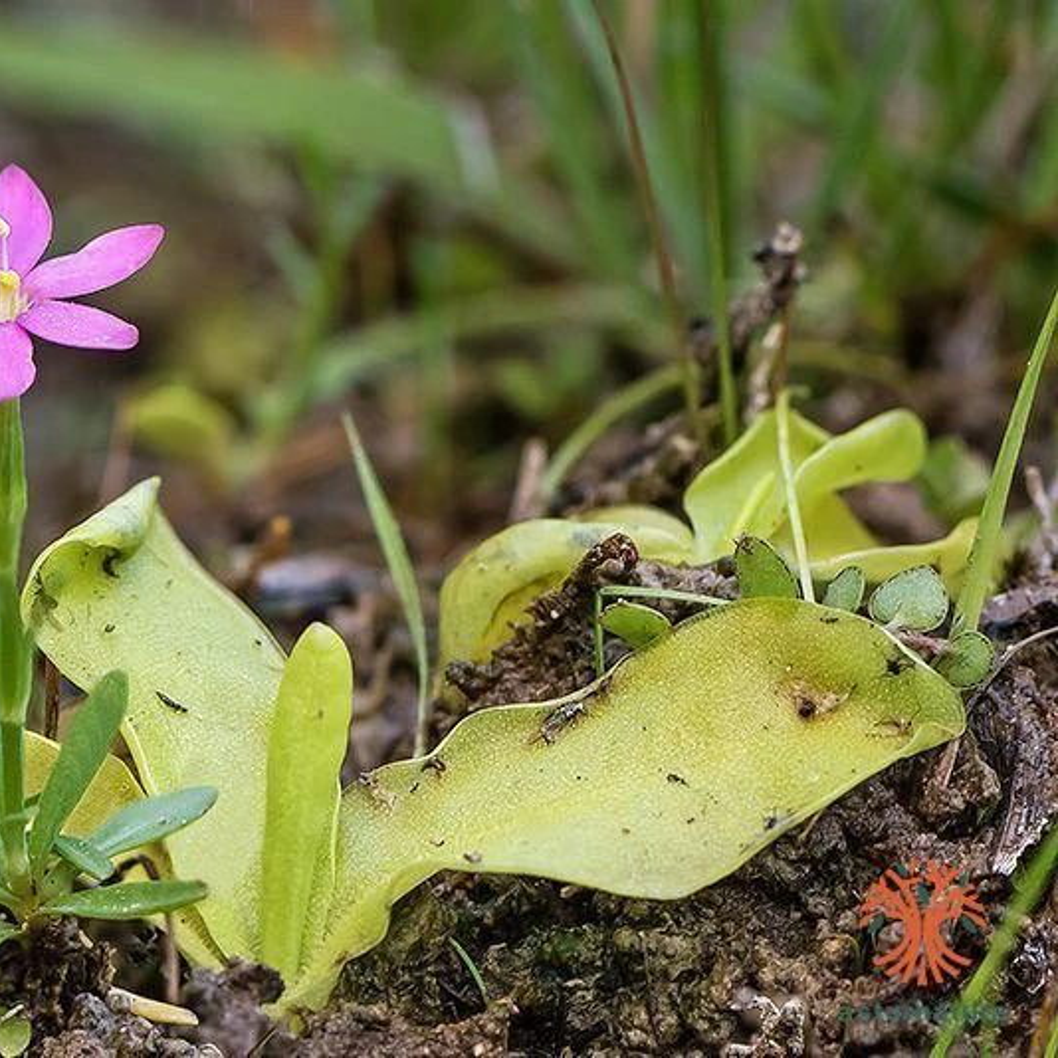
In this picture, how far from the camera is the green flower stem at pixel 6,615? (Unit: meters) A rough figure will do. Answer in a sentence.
The range from the camera to the green flower stem at pixel 6,615 is 0.11m.

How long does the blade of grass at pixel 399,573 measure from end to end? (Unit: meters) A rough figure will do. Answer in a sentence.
At its longest, the blade of grass at pixel 399,573 measures roughly 0.02m.

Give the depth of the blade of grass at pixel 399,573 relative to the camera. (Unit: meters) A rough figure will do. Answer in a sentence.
The distance from the camera to the blade of grass at pixel 399,573 is 0.14m.

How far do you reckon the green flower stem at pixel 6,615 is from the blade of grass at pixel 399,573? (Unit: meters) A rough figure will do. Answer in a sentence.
The straight-line distance between the green flower stem at pixel 6,615 and the blade of grass at pixel 399,573 is 0.03m.

